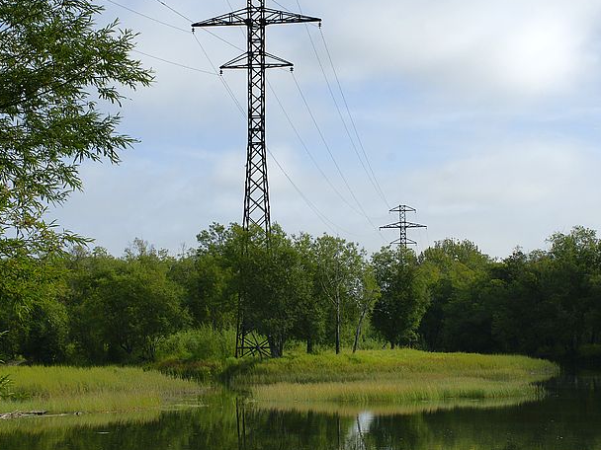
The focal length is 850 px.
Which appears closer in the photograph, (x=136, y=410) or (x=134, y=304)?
(x=136, y=410)

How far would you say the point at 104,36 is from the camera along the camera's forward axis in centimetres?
1456

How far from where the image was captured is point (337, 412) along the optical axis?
3755 cm

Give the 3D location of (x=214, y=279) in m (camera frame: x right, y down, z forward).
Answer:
(-7.68, 4.94, 76.73)

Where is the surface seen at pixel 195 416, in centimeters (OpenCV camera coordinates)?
(-436, 798, 3534)

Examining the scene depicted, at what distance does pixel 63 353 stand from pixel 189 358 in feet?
52.8

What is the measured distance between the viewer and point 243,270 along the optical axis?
6180 cm

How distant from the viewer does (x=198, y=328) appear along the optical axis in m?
75.7

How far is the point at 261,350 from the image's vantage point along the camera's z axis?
197 ft

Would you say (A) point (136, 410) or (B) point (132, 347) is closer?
(A) point (136, 410)

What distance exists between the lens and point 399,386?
4454 centimetres

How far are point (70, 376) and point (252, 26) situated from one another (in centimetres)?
2274

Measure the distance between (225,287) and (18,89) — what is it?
5822cm

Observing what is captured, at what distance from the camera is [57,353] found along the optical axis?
7437 cm

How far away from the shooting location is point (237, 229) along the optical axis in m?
65.9

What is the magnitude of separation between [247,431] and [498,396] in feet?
60.1

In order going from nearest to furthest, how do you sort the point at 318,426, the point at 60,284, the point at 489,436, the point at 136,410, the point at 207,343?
the point at 60,284
the point at 489,436
the point at 318,426
the point at 136,410
the point at 207,343

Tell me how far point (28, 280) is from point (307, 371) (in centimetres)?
4222

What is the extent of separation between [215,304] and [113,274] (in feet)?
35.7

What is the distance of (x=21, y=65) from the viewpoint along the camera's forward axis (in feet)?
44.8

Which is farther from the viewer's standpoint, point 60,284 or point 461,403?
point 461,403

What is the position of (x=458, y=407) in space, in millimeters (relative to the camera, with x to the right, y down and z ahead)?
(7183, 8312, 38253)

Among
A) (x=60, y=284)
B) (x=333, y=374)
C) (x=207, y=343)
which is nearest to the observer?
(x=60, y=284)
